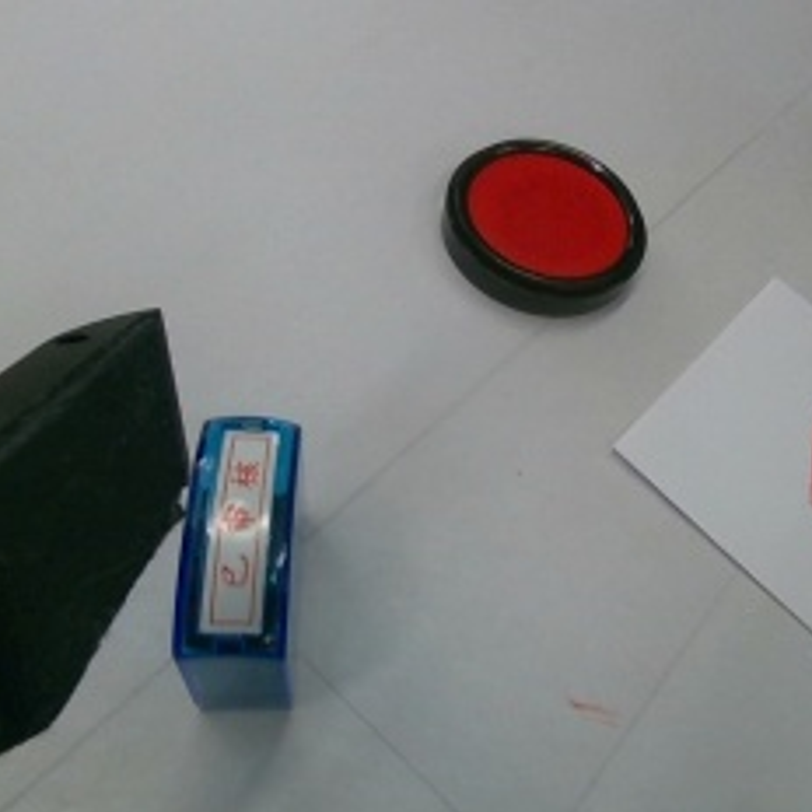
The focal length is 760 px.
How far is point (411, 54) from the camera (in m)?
0.297
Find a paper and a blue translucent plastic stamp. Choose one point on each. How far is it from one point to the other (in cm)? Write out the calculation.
Paper: at (747, 446), depth ~ 23.8 cm
Blue translucent plastic stamp: at (232, 631), depth ~ 13.1 cm
Difference across the image ~ 13.0 cm
Depth difference = 23.8 - 13.1 = 10.7 cm
Distance = sqrt(difference across the image**2 + depth difference**2) = sqrt(13.0**2 + 10.7**2) = 16.8 cm
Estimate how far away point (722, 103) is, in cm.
32.3
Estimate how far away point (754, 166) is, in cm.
30.7
